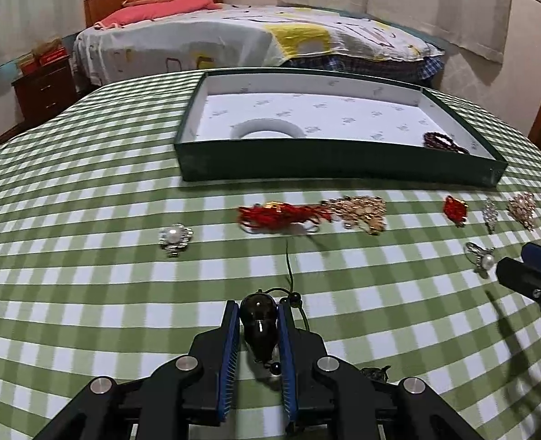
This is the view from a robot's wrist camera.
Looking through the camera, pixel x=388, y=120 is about 0.320 m away.
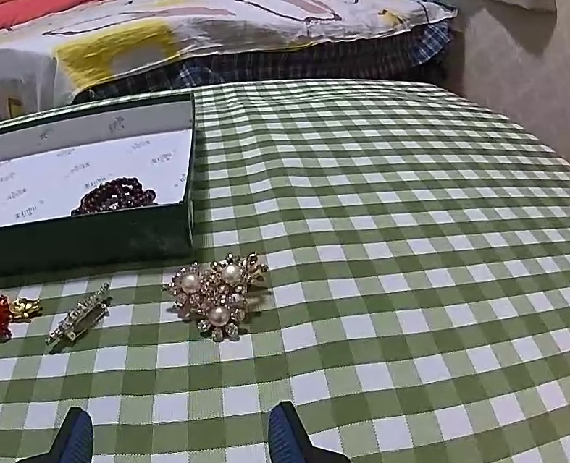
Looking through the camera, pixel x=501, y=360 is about 0.186 m away.
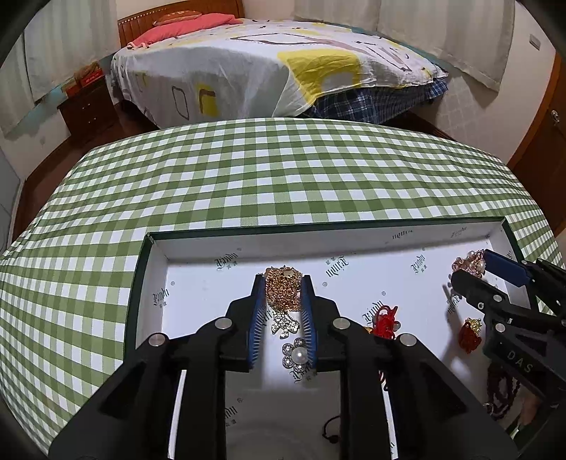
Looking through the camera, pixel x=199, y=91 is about 0.418 m away.
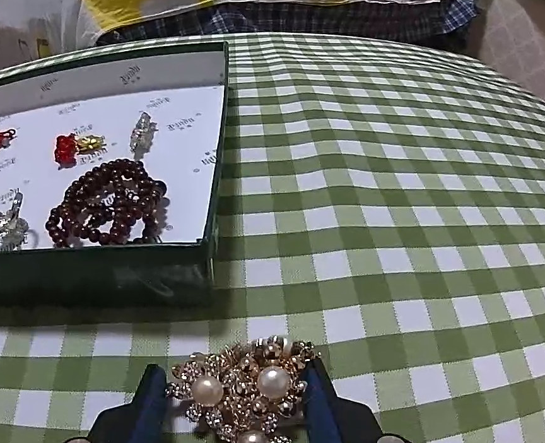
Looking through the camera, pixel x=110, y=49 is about 0.439 m away.
